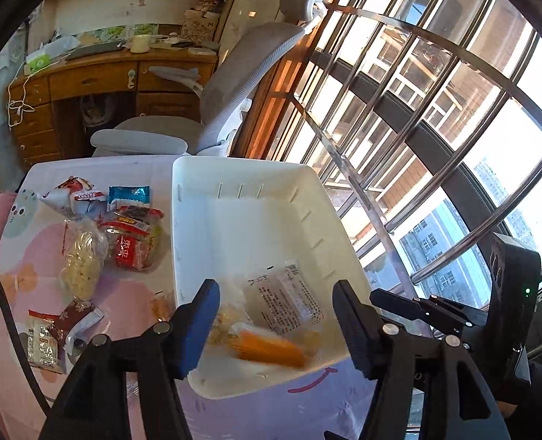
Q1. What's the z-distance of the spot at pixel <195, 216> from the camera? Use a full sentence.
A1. Along the camera's viewing axis, the spot at pixel <195, 216> is 14 in out.

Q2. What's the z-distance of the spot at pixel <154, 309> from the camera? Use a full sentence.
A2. Along the camera's viewing axis, the spot at pixel <154, 309> is 9 in out.

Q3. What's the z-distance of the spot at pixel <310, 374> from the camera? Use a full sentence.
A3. Along the camera's viewing axis, the spot at pixel <310, 374> is 10 in out.

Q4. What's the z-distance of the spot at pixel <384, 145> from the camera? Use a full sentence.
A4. Along the camera's viewing axis, the spot at pixel <384, 145> is 17 in out.

